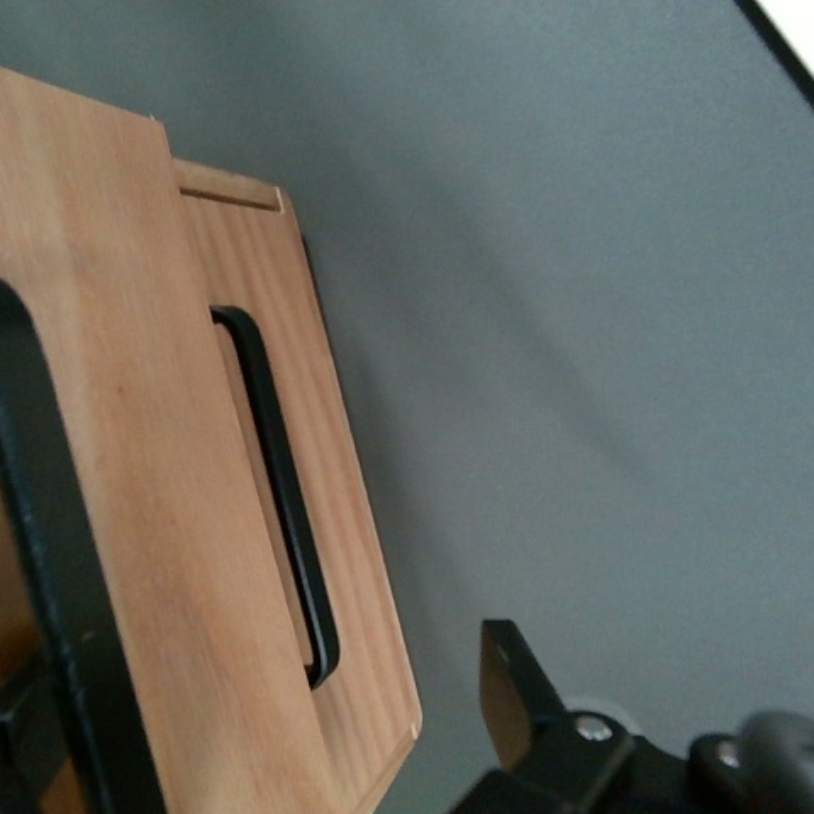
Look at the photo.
* **TCP to the lowermost drawer at (340, 562) along tool axis:** 179 millimetres
* **gripper tip distance to the handle at (27, 460):** 77 millimetres
* **the lowermost drawer at (340, 562) left or right of hand:** right
